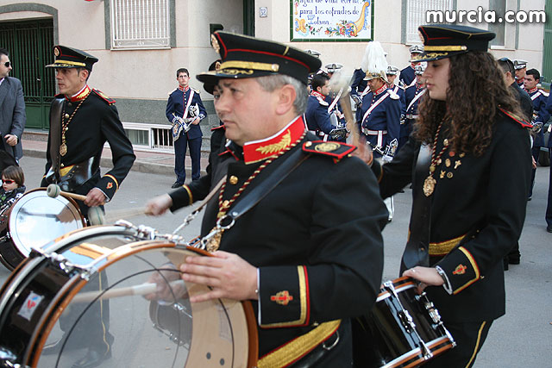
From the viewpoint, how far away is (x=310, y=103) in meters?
9.22

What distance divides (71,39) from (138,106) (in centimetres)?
261

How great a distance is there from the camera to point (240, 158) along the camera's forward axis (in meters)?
2.21

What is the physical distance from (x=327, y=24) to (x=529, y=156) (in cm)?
1081

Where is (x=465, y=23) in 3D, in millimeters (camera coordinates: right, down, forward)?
(4378, -3710, 14883)

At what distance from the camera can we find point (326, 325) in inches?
81.6

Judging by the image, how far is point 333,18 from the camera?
12914 millimetres

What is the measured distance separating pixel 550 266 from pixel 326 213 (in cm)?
514

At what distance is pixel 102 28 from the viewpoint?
48.5 ft

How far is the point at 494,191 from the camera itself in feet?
8.10

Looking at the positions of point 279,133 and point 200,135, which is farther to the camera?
point 200,135

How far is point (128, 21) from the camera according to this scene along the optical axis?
47.1 feet

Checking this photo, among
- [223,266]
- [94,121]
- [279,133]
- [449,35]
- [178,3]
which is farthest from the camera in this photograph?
[178,3]

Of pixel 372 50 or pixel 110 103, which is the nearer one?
pixel 110 103

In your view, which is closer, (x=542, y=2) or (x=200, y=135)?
(x=200, y=135)

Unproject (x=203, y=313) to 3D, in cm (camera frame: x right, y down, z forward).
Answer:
(-23, 40, 199)

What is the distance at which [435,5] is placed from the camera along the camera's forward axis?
13.9 meters

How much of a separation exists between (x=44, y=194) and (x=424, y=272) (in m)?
2.69

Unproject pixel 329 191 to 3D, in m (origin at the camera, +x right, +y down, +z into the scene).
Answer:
(0.16, 0.02, 1.85)

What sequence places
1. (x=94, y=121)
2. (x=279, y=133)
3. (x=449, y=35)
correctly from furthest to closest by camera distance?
(x=94, y=121)
(x=449, y=35)
(x=279, y=133)

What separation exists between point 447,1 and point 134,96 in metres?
7.27

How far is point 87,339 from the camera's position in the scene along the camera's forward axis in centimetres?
218

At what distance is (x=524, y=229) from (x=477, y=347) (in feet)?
18.5
